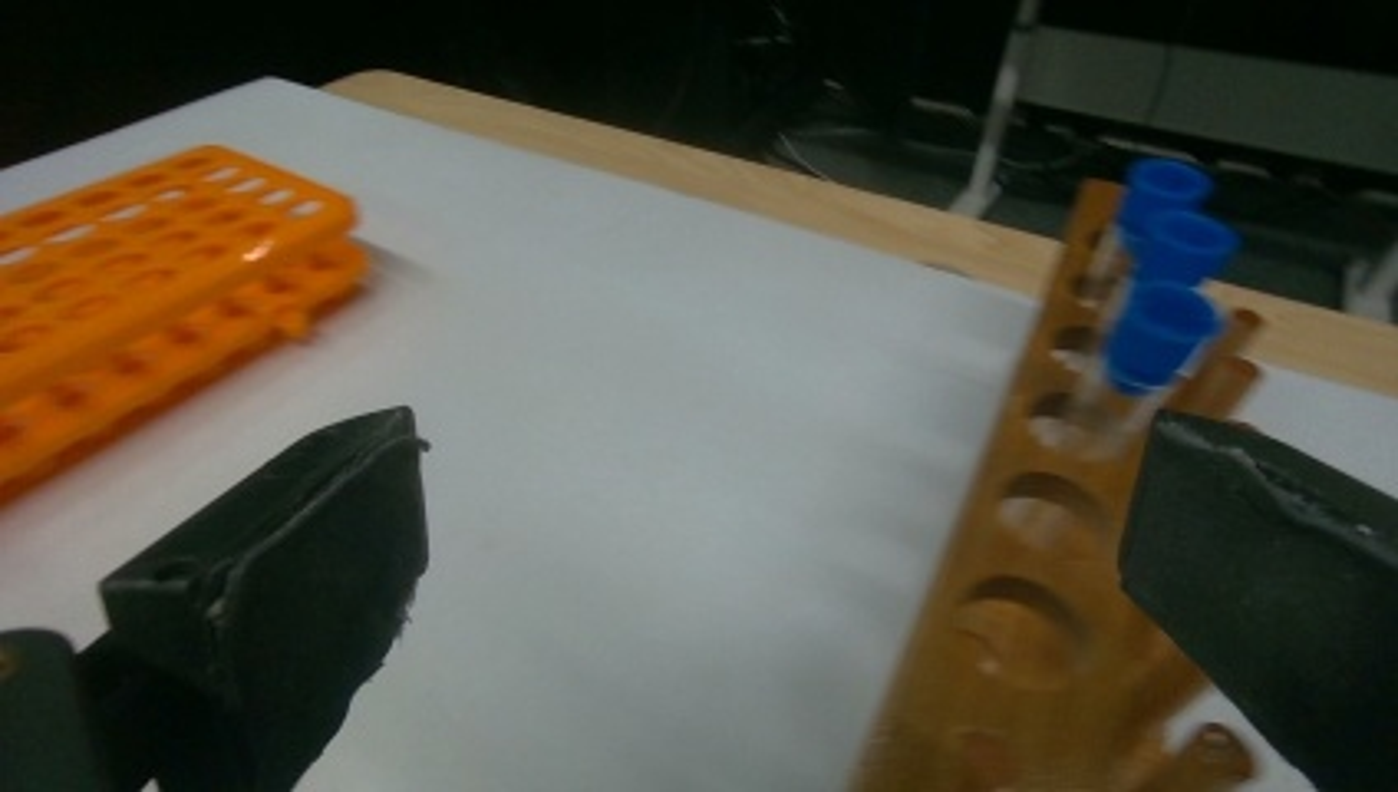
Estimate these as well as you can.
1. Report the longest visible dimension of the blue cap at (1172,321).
Roughly 2.2 cm at its longest.
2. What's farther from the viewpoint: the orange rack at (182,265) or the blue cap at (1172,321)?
The orange rack.
